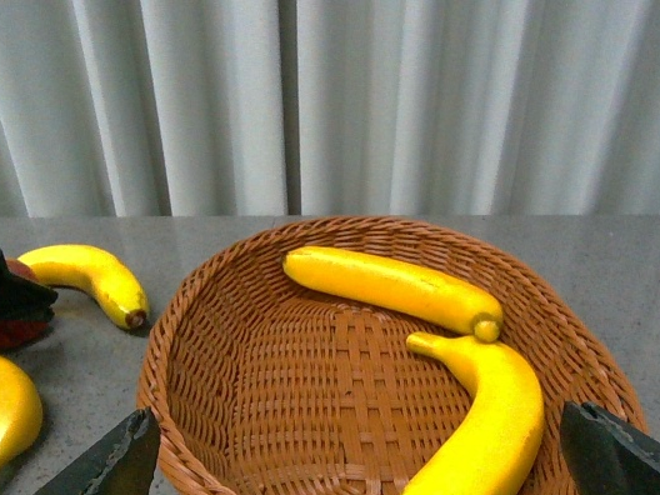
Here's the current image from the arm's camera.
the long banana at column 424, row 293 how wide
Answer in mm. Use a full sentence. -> The breadth of the long banana at column 424, row 293 is about 39 mm.
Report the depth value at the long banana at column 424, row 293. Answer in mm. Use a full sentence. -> The long banana at column 424, row 293 sits 374 mm from the camera.
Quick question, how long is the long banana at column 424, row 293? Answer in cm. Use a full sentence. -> The true length of the long banana at column 424, row 293, not its pixel size, is 17.5 cm.
